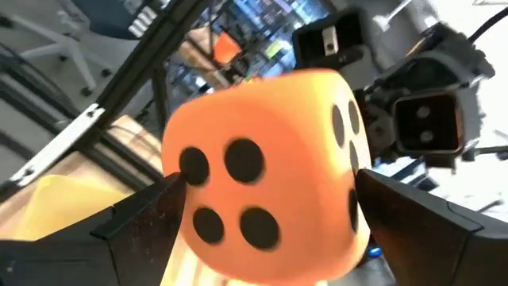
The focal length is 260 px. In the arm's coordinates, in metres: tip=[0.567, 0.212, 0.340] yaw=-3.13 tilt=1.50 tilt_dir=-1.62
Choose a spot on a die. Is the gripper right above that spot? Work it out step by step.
Die: pixel (266, 175)
Where the gripper would land: (263, 198)
Error right in the picture ≈ -0.008 m
Error up in the picture ≈ -0.001 m
Picture right, in the arm's axes = (cos(yaw), sin(yaw)) = (cos(-3.13), sin(-3.13)) = (-1.000, -0.012)
Picture up, in the arm's axes = (-sin(yaw), cos(yaw)) = (0.012, -1.000)
Move = error right * picture right + error up * picture up = -0.008 * (-1.000, -0.012) + (-0.001) * (0.012, -1.000) = (0.008, 0.001) m
Target = tip + move = (0.567, 0.212) + (0.008, 0.001) = (0.575, 0.213) m
Distance to move = sqrt(0.008^2 + 0.001^2) = 0.008 m
Lined up (within 0.02 m)? 0.008 < 0.02, so yes
